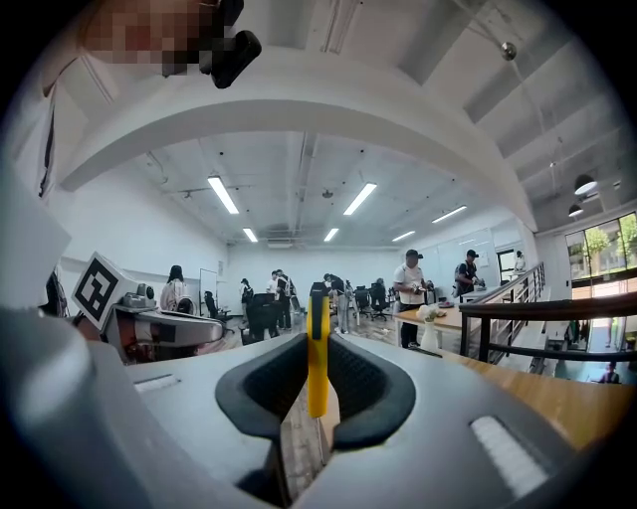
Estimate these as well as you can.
Question: If I'm looking through this camera, how far away is the surface at column 331, row 213?
Answer: approximately 5.01 m

Question: For this image, is the surface at column 377, row 240 less than 14 m away from the camera? (yes/no)
Answer: yes

Question: The surface at column 283, row 156 — depth?
Answer: approximately 2.47 m

Question: As seen in the photo, which lies farther from the camera: the surface at column 270, row 266 or the surface at column 308, row 184?
Answer: the surface at column 270, row 266

